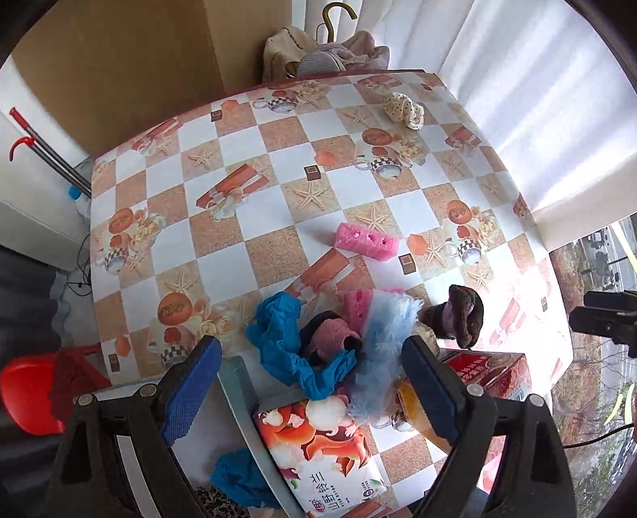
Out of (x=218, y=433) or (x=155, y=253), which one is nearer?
(x=218, y=433)

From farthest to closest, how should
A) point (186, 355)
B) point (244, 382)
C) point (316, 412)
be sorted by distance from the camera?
point (186, 355) > point (244, 382) > point (316, 412)

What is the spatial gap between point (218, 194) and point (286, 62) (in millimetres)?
389

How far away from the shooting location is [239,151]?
0.335 meters

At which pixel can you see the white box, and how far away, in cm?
(240,394), 19.9 cm

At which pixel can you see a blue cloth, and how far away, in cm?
(238,479), 17.9 cm

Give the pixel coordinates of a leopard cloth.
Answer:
[220,507]

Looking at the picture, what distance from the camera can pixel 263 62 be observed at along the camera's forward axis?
0.529 m

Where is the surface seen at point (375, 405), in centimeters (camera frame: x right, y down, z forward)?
(5.3, 13.4, 19.7)

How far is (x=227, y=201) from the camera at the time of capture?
0.311 meters

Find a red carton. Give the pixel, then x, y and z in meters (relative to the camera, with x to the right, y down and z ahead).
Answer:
[491,372], at (0.136, 0.086, 0.145)

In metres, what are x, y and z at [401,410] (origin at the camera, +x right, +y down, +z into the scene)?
(0.105, 0.187, 0.256)

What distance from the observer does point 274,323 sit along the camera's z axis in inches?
8.62

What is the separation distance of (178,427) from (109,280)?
12.85 inches

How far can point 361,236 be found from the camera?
266mm

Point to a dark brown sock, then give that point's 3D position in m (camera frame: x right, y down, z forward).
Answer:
[463, 315], at (0.151, 0.057, 0.222)

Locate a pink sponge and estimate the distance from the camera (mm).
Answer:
(366, 240), 265 mm

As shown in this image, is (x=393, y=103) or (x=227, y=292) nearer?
(x=227, y=292)

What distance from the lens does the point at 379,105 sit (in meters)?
0.384

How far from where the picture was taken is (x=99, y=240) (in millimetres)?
279

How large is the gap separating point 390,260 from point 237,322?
201mm

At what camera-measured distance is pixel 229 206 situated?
1.012 ft

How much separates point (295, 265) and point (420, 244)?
0.169 metres
